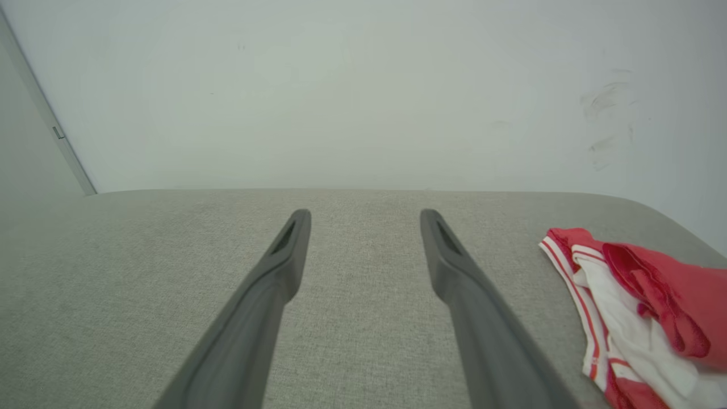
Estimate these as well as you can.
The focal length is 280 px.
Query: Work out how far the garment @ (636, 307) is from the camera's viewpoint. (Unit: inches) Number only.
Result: 8.3
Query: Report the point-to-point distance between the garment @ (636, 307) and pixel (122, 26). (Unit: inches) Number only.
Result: 39.7
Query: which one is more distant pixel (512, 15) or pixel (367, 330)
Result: pixel (512, 15)
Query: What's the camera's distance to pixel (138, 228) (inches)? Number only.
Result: 15.9
